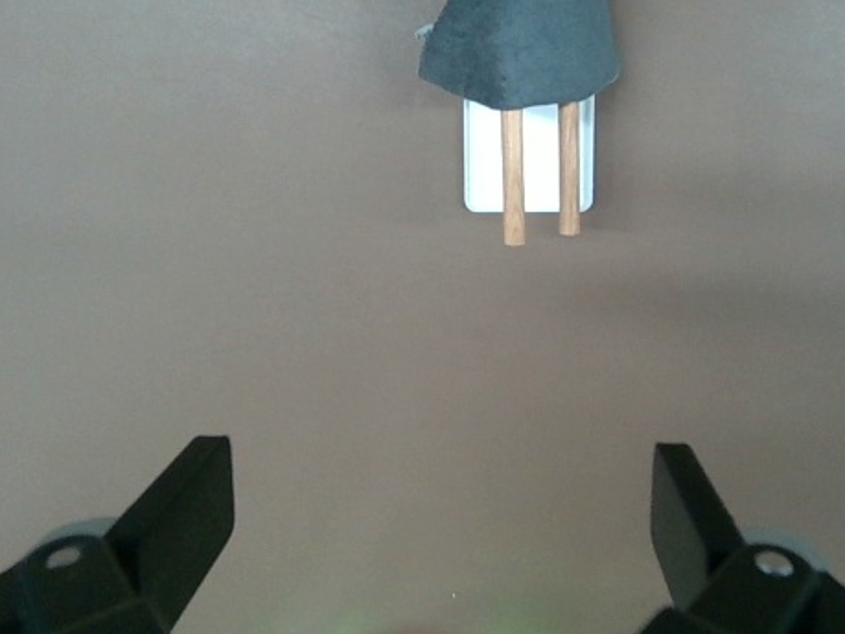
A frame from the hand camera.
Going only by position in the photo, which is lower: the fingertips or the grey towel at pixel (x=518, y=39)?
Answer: the fingertips
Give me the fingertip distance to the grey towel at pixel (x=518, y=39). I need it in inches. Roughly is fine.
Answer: ~13 inches
